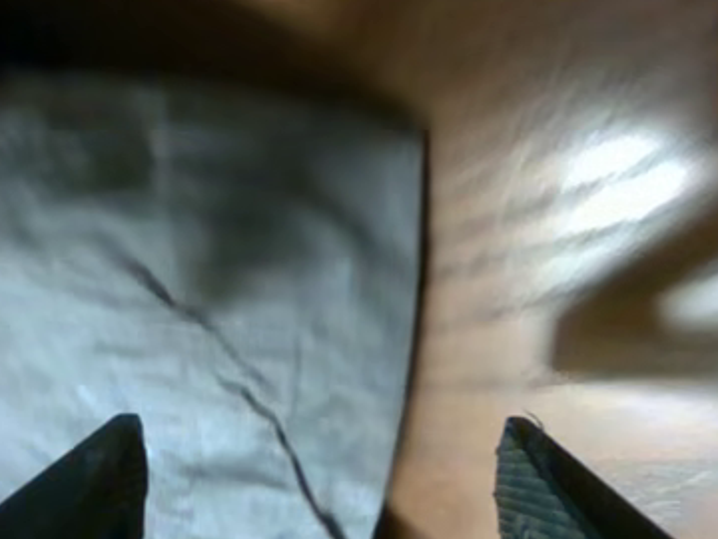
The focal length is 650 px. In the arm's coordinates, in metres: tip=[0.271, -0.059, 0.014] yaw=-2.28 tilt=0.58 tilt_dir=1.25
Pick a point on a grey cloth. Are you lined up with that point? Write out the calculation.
Grey cloth: pixel (206, 222)
Spot straight below the gripper: (407, 345)
Gap right in the image ~ -0.034 m
Gap up in the image ~ 0.020 m
Image right, in the arm's axes = (cos(yaw), sin(yaw)) = (cos(-2.28), sin(-2.28)) = (-0.651, -0.759)
Image up, in the arm's axes = (-sin(yaw), cos(yaw)) = (0.759, -0.651)
Move = gap right * image right + gap up * image up = -0.034 * (-0.651, -0.759) + 0.020 * (0.759, -0.651) = (0.037, 0.013) m
Target = tip + move = (0.271, -0.059) + (0.037, 0.013) = (0.308, -0.046) m
Distance to move = sqrt(0.037**2 + 0.013**2) = 0.039 m
Lined up (within 0.02 m)? 0.039 >= 0.02, so no
